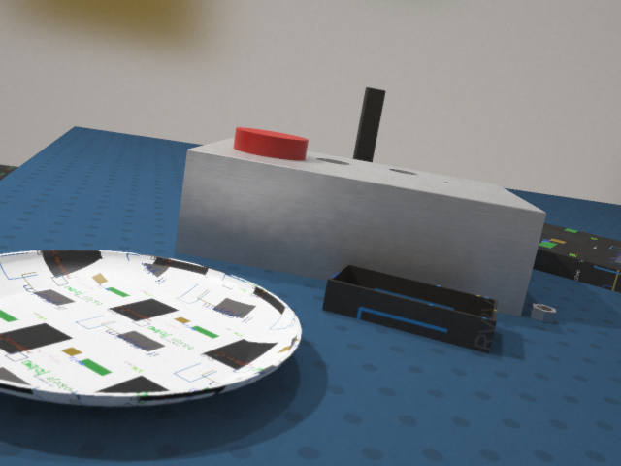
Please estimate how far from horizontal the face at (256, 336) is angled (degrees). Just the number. 22
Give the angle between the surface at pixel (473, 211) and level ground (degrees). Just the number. 90
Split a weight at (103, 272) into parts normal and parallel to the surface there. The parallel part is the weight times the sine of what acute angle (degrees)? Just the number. 27
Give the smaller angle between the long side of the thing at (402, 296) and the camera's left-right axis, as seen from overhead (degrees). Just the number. 18
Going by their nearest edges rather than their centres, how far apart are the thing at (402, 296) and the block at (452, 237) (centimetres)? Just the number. 1.5
